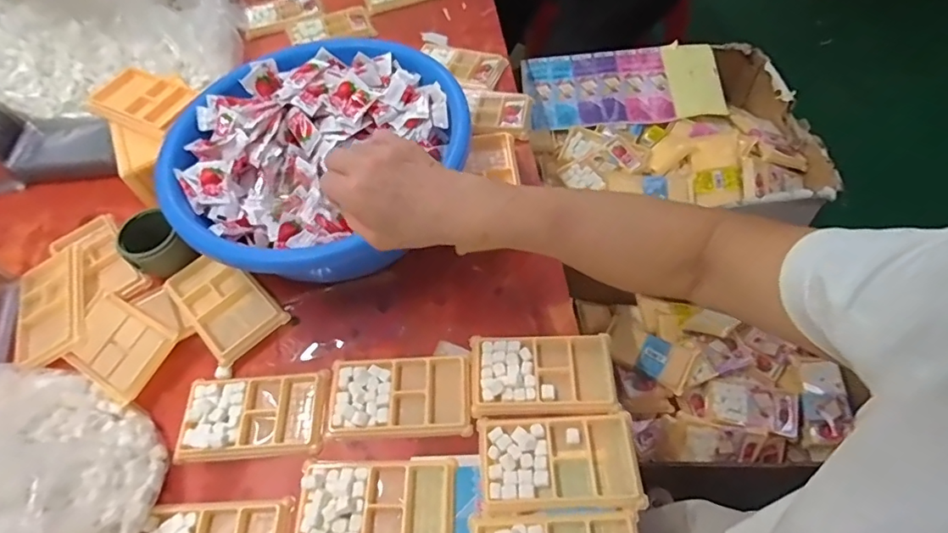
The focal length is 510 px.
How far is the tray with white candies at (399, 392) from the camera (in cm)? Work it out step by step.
Endpoints: (329, 398), (470, 395)
True span ≈ 13.5 cm
Span in pixels = √((470 - 329)² + (398 - 395)²) = 141 px
Depth = focal length × true span / span in pixels = 510 × 13.5 / 141 = 48.8 cm
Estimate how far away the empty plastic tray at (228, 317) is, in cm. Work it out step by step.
Endpoints: (193, 261), (257, 343)
True span ≈ 11.2 cm
Span in pixels = √((257 - 193)² + (343 - 261)²) = 104 px
Depth = focal length × true span / span in pixels = 510 × 11.2 / 104 = 54.9 cm
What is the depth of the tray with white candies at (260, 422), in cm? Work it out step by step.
Endpoints: (181, 422), (324, 411)
True span ≈ 13.9 cm
Span in pixels = √((324 - 181)² + (422 - 411)²) = 143 px
Depth = focal length × true span / span in pixels = 510 × 13.9 / 143 = 49.6 cm
